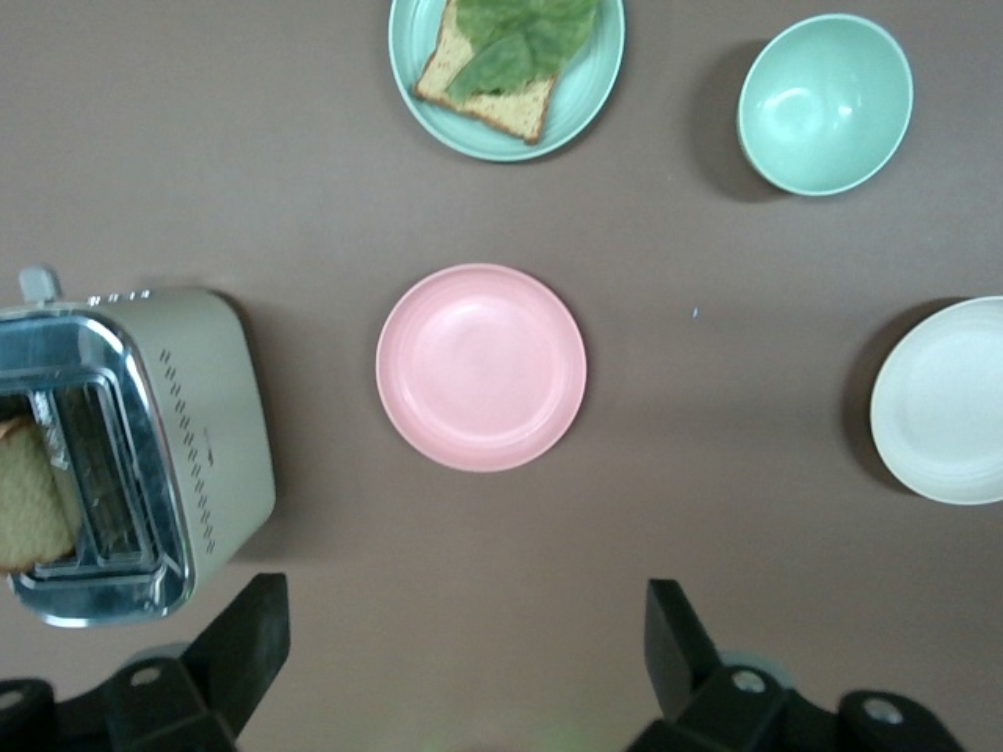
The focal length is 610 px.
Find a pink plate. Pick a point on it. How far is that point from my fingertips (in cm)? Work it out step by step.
Where the fingertips would meet: at (468, 612), depth ≈ 16.4 cm
Pink plate: at (481, 365), depth ≈ 59.6 cm
Forward = object depth - fingertip depth = 59.6 - 16.4 = 43.2 cm
Right of the fingertips ≈ -1.4 cm
Down from the fingertips ≈ -7.9 cm
Straight-line distance = √(forward² + right² + down²) = √(43.2² + (-1.4)² + (-7.9)²) = 43.9 cm
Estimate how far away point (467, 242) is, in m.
0.571
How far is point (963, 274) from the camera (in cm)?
55.2
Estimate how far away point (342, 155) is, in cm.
55.9
